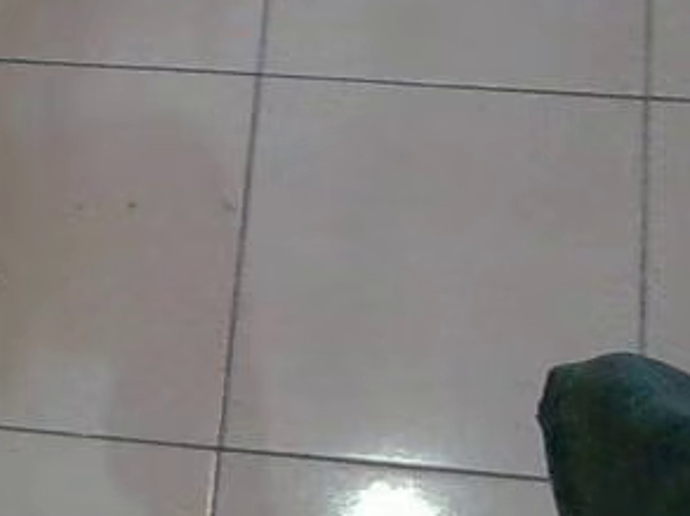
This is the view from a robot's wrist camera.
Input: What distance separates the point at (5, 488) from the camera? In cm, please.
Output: 65.2 centimetres
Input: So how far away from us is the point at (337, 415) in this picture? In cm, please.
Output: 67.9 centimetres
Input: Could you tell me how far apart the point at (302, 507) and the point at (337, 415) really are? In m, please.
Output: 0.070 metres
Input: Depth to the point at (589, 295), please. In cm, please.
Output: 71.5 centimetres
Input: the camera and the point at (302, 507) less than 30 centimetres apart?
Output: no
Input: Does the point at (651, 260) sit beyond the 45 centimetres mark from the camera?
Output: yes
